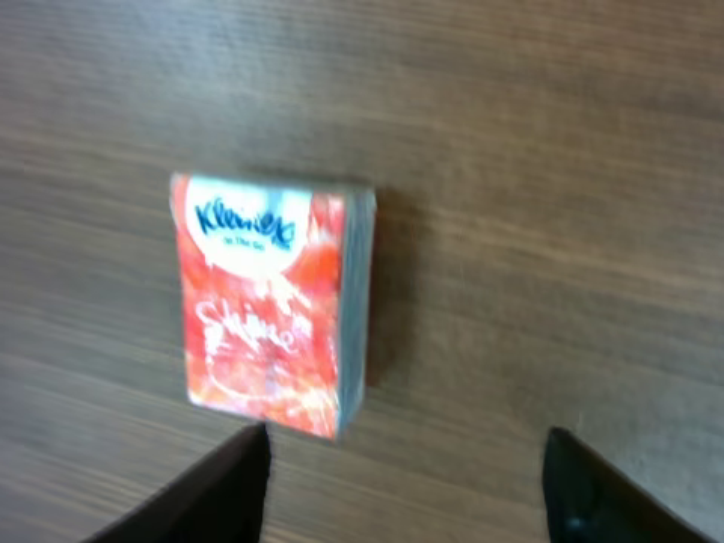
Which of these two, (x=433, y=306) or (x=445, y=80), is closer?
(x=445, y=80)

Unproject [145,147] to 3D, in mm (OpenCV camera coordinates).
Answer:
(-70, -41, 167)

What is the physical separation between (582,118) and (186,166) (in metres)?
0.122

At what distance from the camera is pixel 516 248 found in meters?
0.141

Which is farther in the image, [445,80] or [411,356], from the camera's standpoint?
[411,356]

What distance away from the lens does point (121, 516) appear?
0.740ft

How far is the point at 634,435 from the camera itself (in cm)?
14.8

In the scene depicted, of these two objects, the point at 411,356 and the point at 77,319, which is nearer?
the point at 411,356

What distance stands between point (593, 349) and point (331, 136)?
4.03 inches

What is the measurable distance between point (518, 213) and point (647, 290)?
4.4 cm

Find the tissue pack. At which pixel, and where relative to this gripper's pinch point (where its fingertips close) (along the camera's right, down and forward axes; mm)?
(273, 302), offset (-32, -26, 41)

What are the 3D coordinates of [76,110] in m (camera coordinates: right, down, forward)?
(-0.094, -0.053, 0.170)

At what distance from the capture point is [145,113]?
163 millimetres

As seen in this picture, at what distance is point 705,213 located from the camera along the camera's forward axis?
124 millimetres

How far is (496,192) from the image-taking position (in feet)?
0.454

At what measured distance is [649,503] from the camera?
6.0 cm

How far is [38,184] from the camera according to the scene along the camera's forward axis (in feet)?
0.600

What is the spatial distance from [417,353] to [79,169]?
0.132 metres
